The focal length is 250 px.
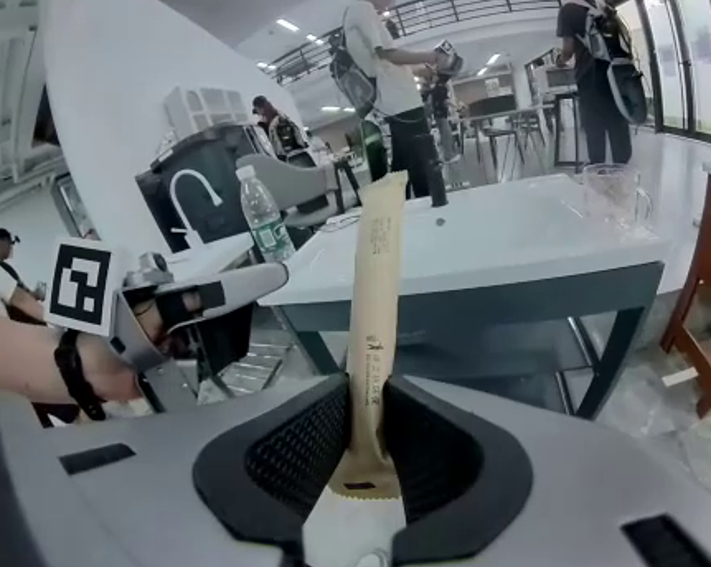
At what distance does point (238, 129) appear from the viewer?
3.746ft

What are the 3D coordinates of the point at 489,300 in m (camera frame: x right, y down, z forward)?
(0.189, 0.028, 0.329)

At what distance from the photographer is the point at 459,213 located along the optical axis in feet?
1.618

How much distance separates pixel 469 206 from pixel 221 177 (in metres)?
1.162

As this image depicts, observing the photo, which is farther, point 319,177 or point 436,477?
point 319,177

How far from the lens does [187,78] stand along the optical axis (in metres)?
1.894

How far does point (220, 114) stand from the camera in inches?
84.84

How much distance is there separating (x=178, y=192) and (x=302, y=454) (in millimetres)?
1488

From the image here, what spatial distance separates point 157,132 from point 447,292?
2.786 metres

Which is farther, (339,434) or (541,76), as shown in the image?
(541,76)

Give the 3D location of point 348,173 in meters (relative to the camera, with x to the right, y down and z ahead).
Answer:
(-0.031, -0.471, 1.007)

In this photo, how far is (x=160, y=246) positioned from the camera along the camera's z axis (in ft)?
3.836

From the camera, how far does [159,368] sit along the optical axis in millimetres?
168

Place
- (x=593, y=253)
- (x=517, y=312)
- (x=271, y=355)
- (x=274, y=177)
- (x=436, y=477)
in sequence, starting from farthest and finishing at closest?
(x=271, y=355) > (x=274, y=177) > (x=517, y=312) > (x=593, y=253) > (x=436, y=477)

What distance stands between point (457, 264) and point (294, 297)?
0.277 meters

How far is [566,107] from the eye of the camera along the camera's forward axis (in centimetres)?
148.2

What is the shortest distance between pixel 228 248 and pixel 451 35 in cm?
562.0

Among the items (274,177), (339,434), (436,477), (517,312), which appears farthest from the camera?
(274,177)

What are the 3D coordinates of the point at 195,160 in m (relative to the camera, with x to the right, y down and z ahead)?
(-0.816, -0.596, 1.045)

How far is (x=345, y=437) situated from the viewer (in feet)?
0.353

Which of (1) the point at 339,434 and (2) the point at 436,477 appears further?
(1) the point at 339,434

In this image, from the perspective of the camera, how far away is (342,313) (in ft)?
1.423

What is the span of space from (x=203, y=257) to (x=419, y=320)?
0.854 m
